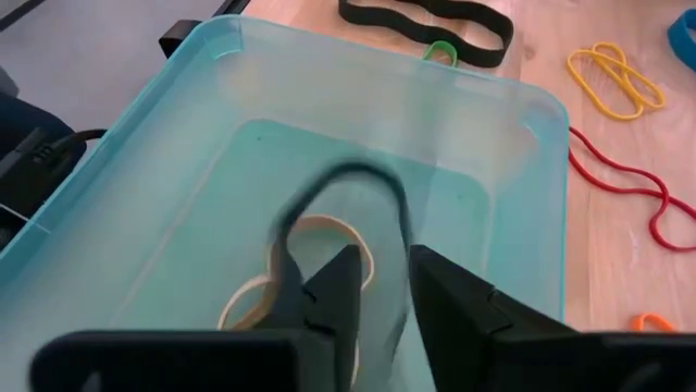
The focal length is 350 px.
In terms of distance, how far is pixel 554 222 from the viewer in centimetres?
14.1

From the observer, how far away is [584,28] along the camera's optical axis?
0.981ft

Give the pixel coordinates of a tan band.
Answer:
[327, 231]

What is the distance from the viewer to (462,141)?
0.686 ft

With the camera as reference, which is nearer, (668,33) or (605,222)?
(605,222)

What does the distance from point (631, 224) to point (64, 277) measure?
0.956 feet

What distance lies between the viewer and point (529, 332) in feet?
0.189

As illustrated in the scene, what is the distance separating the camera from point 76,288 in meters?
0.152

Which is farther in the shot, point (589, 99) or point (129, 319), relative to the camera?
point (589, 99)

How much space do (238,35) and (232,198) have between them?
8.9cm

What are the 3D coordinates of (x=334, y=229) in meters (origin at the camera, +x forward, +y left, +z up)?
(0.191, 0.008, -0.017)

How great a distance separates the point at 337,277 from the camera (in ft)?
0.265

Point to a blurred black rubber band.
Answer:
[350,175]

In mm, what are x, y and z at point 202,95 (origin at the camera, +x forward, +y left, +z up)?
(195, 81, 57)

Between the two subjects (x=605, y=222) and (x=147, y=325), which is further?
(x=605, y=222)

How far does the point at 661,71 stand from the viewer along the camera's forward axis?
0.902 ft

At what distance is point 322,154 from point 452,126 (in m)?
0.080

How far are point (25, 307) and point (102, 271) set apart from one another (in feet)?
0.106

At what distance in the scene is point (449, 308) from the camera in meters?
0.074
